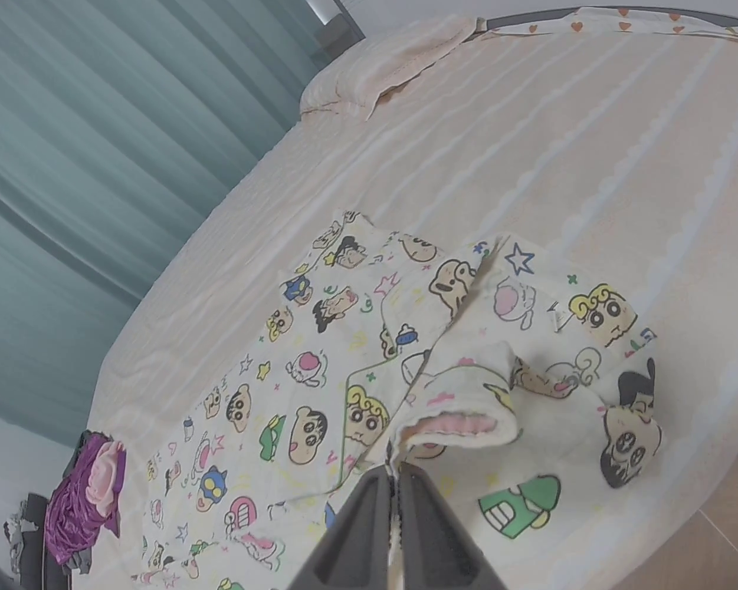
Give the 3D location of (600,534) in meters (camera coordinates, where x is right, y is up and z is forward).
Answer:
(0.120, -0.124, 0.105)

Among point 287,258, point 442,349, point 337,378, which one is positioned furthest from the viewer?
point 287,258

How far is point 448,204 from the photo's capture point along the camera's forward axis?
32.4 cm

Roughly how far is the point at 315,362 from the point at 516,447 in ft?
0.72

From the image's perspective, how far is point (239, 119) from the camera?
134.4 centimetres

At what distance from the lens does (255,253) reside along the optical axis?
1.882 ft

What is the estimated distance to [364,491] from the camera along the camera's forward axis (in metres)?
0.07

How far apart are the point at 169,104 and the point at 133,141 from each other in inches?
9.38

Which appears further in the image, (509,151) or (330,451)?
(509,151)

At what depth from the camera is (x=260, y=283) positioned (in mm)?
493

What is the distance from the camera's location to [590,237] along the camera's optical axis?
0.20 metres

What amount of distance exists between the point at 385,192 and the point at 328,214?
0.357ft

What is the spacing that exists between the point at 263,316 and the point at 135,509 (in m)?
0.43

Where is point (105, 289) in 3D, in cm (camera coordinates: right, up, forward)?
(-146.3, 4.7, 139.0)

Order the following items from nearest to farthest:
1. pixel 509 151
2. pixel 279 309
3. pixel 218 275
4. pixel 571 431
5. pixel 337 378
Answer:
pixel 571 431, pixel 337 378, pixel 509 151, pixel 279 309, pixel 218 275

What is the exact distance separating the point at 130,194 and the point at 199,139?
44.0 centimetres

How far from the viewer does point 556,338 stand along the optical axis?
18.0 cm

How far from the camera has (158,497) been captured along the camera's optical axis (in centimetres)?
35.7

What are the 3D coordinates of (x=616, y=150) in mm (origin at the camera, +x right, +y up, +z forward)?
(236, 144, 226)

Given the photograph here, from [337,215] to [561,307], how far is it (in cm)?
33.8

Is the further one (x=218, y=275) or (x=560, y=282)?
(x=218, y=275)

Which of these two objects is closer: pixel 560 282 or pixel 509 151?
pixel 560 282

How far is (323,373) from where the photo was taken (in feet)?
0.96
